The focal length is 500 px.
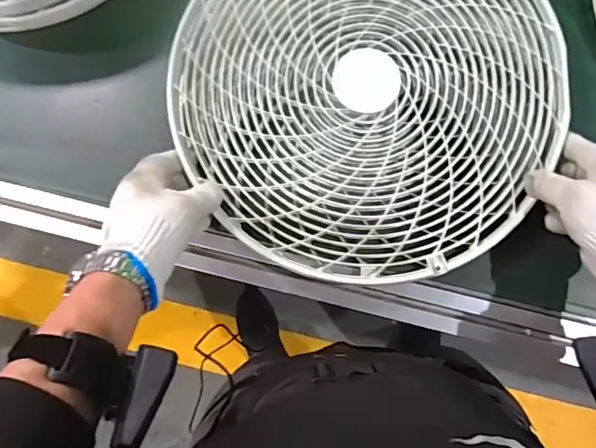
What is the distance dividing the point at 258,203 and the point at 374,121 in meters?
0.15

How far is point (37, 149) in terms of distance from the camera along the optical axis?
546mm

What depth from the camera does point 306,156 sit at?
1.653 ft

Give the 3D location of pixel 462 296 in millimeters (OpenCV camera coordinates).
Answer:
(165, 71, 501)

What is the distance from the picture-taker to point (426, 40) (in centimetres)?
50.5

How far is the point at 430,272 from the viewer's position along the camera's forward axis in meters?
0.48

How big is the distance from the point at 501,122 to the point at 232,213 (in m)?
0.29

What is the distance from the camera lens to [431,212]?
491 mm

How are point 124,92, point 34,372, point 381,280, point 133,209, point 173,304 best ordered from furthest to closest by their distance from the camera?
point 173,304, point 124,92, point 381,280, point 133,209, point 34,372

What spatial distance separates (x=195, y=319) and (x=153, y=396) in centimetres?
95.3

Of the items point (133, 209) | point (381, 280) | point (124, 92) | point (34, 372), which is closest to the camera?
point (34, 372)

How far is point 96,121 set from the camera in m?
0.55

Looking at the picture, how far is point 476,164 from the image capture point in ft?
1.61

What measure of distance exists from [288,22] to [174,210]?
0.24m

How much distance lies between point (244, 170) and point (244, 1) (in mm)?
183

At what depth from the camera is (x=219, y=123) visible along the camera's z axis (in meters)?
0.50

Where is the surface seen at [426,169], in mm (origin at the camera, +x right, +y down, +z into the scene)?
(129, -56, 494)

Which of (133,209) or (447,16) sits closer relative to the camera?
(133,209)

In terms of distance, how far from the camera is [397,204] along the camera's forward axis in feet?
1.63

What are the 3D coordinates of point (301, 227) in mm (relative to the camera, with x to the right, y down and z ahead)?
(3, 3, 503)

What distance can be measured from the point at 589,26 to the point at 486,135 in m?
0.18

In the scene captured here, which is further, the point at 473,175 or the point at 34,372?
the point at 473,175

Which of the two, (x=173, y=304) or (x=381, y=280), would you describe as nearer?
(x=381, y=280)
